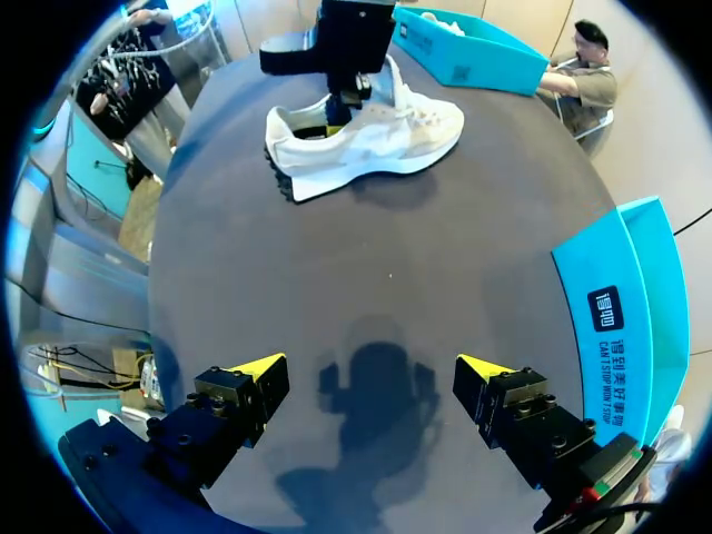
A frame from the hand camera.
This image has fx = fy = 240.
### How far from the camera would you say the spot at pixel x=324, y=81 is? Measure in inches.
15.1

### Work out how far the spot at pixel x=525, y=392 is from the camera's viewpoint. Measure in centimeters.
6.5

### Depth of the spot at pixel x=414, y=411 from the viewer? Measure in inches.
9.0

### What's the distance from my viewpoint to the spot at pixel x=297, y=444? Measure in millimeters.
216

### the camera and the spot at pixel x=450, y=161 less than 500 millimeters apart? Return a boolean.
True

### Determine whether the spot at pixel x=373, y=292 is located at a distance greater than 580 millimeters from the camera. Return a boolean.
False

